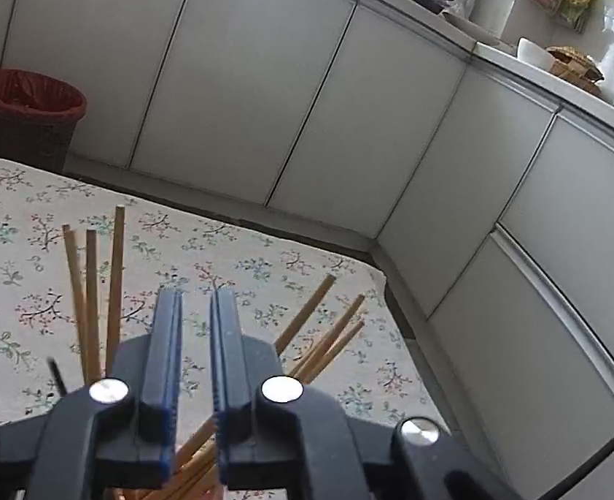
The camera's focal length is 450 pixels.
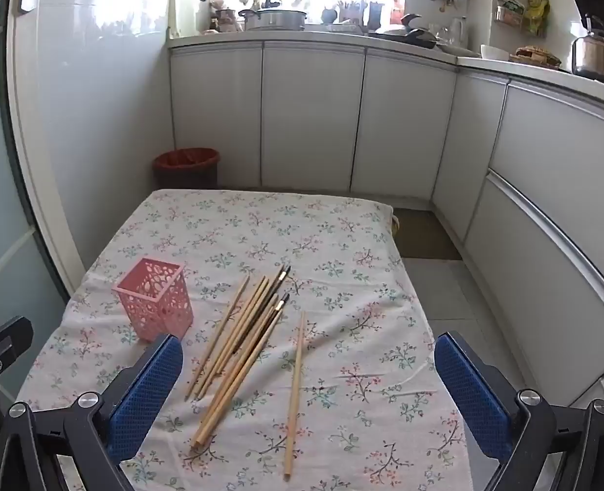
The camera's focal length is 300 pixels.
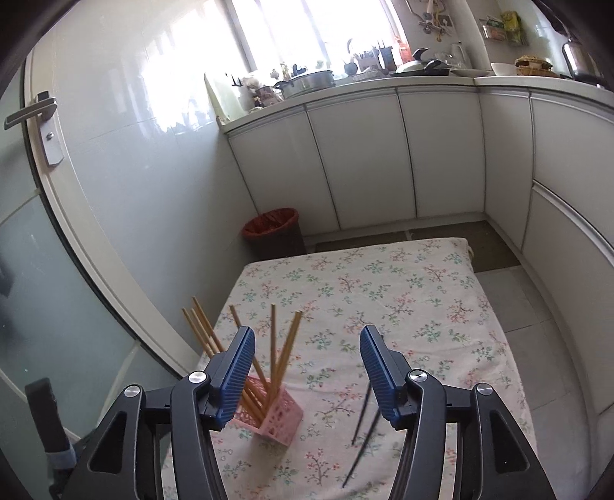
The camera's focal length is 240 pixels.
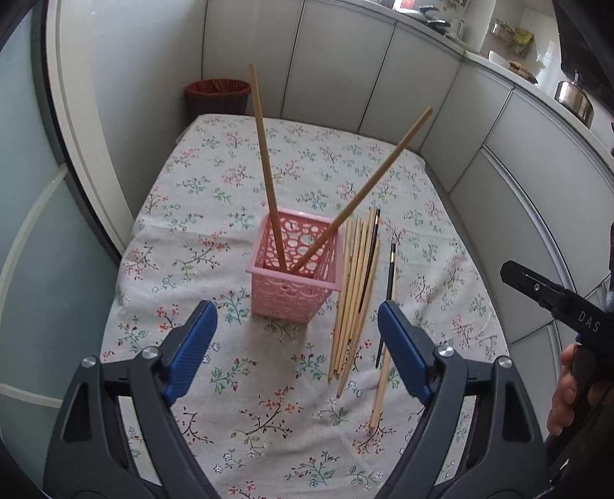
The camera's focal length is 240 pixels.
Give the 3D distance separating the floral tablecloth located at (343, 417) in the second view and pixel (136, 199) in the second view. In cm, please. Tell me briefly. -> Best guess: 97.8 cm.
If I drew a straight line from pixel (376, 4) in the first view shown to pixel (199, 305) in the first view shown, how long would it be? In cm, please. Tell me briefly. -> They're about 91.0 cm apart.
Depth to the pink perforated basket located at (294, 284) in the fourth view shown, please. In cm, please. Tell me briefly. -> Approximately 19.2 cm.
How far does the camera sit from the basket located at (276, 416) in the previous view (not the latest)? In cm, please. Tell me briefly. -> Close to 26.2 cm.
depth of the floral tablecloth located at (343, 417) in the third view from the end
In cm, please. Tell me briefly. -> Roughly 30.7 cm.
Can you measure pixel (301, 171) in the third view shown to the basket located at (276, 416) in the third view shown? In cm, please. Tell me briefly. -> Roughly 100.0 cm in a straight line.
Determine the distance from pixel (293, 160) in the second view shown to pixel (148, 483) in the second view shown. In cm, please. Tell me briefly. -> Straight line: 122.1 cm.
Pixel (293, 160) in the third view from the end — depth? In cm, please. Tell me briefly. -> I'd say 126.1 cm.
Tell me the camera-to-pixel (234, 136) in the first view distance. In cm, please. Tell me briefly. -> Estimated at 112.0 cm.
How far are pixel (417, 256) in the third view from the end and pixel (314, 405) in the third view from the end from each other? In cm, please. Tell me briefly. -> 91.9 cm
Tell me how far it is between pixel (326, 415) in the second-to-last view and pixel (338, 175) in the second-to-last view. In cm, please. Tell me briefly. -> I'd say 96.5 cm.
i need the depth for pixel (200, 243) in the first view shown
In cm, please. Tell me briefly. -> Depth: 56.6 cm.
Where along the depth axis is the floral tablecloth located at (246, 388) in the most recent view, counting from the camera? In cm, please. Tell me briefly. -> Around 20.3 cm.
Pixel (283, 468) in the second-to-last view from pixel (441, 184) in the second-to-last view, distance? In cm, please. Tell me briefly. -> Estimated: 118.4 cm.
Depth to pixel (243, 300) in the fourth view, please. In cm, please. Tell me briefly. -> Somewhere near 26.3 cm.
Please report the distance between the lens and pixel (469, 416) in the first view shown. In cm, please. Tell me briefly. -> I'd estimate 97.9 cm.
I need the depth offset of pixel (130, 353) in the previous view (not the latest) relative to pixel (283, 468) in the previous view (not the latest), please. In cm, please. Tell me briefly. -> Pixel (130, 353) in the previous view (not the latest) is farther by 9.9 cm.
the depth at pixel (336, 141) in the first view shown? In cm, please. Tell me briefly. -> I'd say 121.0 cm.
